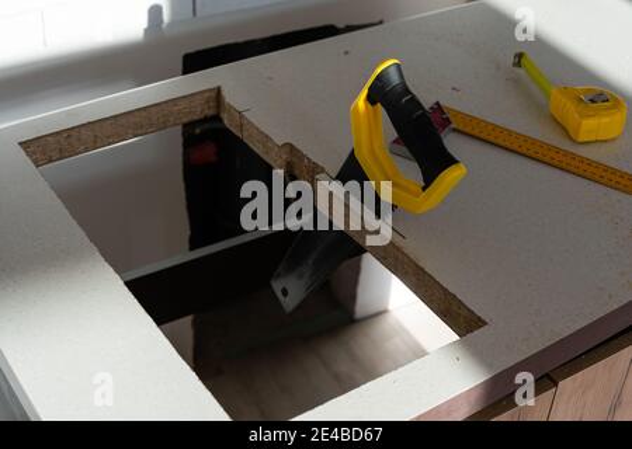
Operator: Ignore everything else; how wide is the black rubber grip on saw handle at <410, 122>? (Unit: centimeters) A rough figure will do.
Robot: 3 cm
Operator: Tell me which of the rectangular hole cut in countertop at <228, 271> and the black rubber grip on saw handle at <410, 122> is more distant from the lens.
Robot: the rectangular hole cut in countertop
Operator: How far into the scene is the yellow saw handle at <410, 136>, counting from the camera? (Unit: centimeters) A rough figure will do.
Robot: 106 cm
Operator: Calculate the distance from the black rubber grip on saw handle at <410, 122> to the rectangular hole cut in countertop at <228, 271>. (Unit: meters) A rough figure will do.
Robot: 0.47 m
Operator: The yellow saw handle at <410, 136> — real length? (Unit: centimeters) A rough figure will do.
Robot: 12 cm
